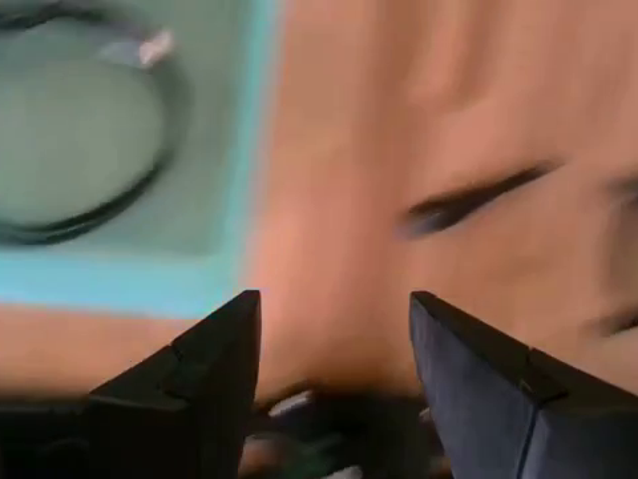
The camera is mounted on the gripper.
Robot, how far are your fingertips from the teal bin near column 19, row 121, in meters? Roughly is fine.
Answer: Measured at the fingertips, my distance to the teal bin near column 19, row 121 is 0.22 meters.
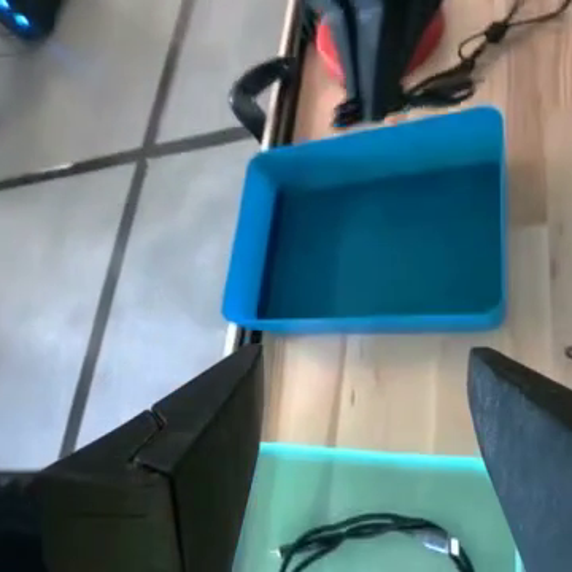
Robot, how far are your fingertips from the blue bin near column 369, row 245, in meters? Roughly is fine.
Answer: Measured at the fingertips, my distance to the blue bin near column 369, row 245 is 0.41 meters.
